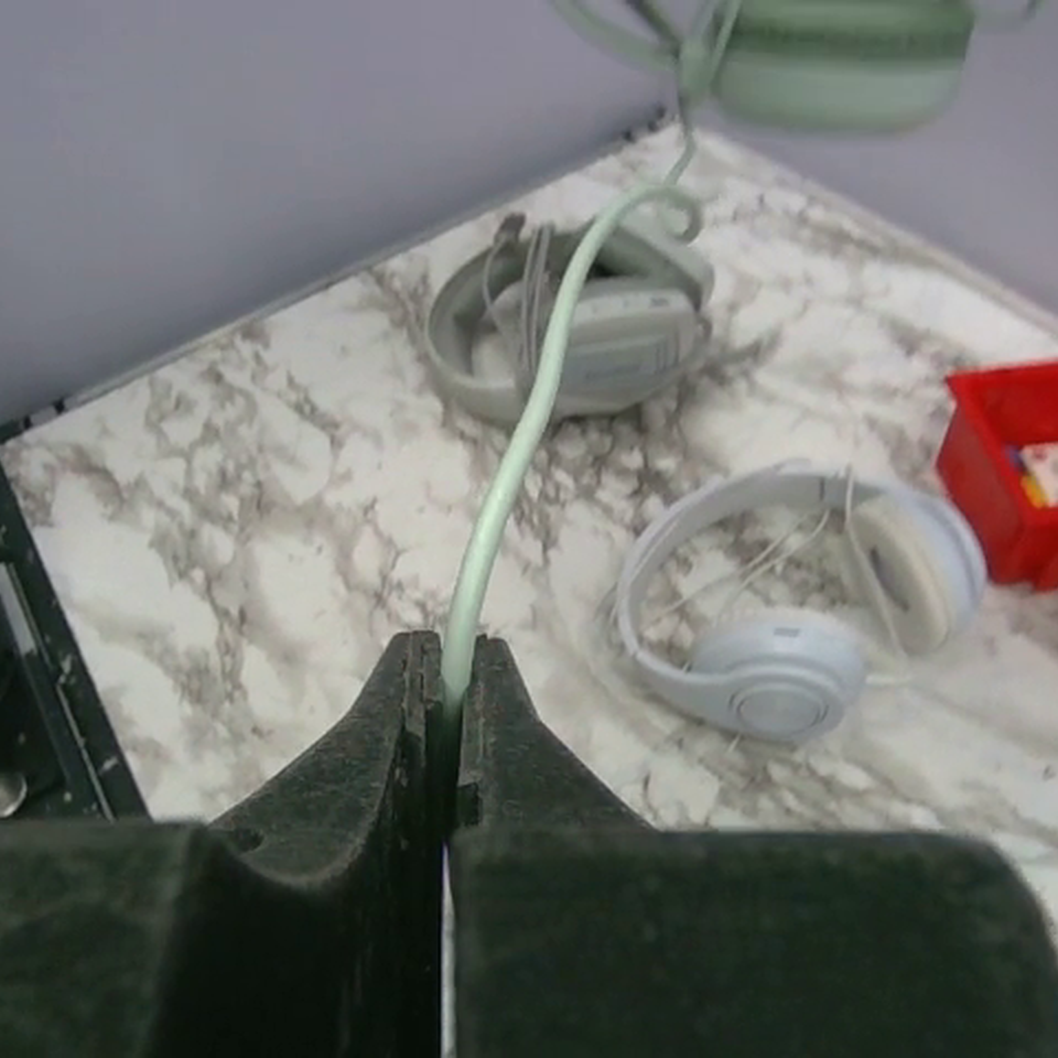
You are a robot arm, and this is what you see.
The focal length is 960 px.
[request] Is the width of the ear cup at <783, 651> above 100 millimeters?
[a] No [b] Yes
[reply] a
